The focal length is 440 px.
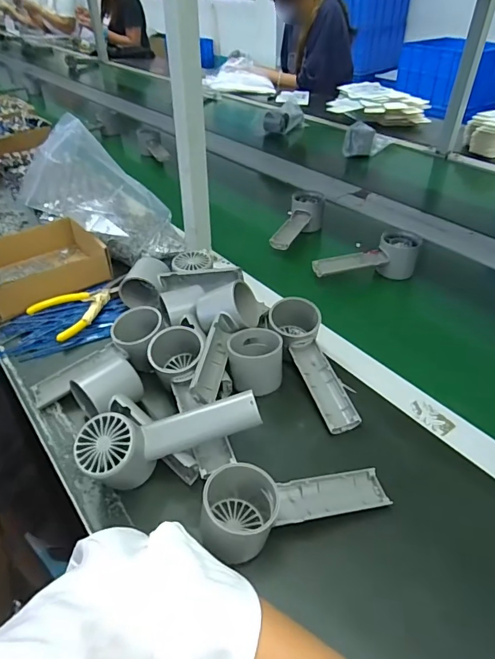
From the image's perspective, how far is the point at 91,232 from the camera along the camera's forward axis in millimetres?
622

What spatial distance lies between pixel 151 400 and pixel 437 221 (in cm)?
59.7

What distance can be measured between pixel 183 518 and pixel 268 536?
0.07m

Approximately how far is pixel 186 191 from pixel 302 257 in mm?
249

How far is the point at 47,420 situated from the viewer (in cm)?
45.4

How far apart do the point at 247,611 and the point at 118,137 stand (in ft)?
4.24

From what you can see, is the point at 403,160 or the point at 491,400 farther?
the point at 403,160

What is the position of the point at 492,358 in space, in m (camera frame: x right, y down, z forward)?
(0.574, 0.069, 1.021)

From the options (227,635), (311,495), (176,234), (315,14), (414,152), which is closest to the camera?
(227,635)

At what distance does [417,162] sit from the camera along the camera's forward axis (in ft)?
3.68

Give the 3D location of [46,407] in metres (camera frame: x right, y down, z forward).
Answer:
(-0.213, 0.083, 0.462)

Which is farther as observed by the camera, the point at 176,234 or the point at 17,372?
the point at 176,234

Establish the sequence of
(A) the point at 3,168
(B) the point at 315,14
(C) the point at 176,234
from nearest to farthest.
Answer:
(C) the point at 176,234 → (A) the point at 3,168 → (B) the point at 315,14

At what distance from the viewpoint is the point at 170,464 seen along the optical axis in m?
0.39

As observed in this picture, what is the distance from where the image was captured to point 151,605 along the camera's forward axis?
244mm

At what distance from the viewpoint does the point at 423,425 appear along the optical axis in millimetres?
437

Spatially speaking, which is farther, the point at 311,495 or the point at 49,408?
the point at 49,408

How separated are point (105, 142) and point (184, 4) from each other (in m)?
0.85

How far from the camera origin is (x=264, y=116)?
1209mm

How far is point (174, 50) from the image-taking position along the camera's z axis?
0.53m

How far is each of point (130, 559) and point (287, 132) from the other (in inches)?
48.58

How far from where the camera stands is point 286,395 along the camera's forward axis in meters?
0.47

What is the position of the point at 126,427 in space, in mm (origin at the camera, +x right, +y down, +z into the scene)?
(-101, 82, 364)
